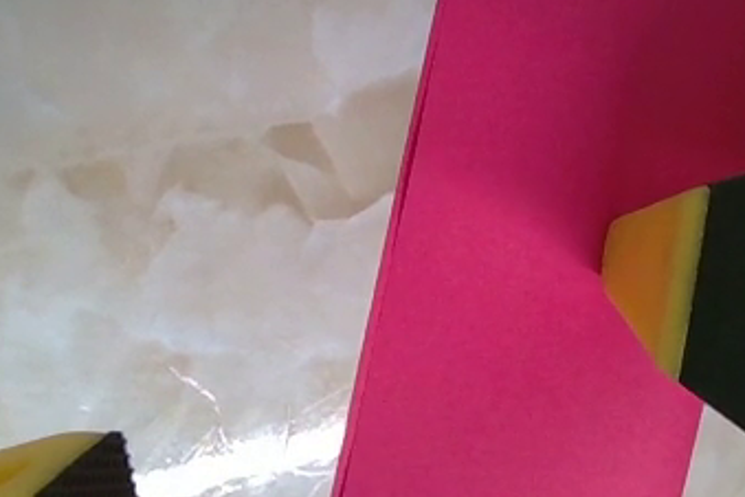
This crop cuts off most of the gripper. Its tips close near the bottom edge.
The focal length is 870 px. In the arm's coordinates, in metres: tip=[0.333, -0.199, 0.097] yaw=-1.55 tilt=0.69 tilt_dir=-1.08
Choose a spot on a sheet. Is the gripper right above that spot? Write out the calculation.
Sheet: pixel (579, 181)
Going straight down, the gripper lands at: (204, 291)
Gap right in the image ≈ 0.081 m
Gap up in the image ≈ 0.014 m
Image right, in the arm's axes = (cos(yaw), sin(yaw)) = (cos(-1.55), sin(-1.55)) = (0.021, -1.000)
Image up, in the arm's axes = (-sin(yaw), cos(yaw)) = (1.000, 0.021)
Move = gap right × image right + gap up × image up = 0.081 × (0.021, -1.000) + 0.014 × (1.000, 0.021) = (0.016, -0.081) m
New position = tip + move = (0.333, -0.199) + (0.016, -0.081) = (0.349, -0.280) m
Length of the move = √(0.016² + (-0.081)²) = 0.083 m
Lined up (within 0.02 m)? 0.083 ≥ 0.02, so no
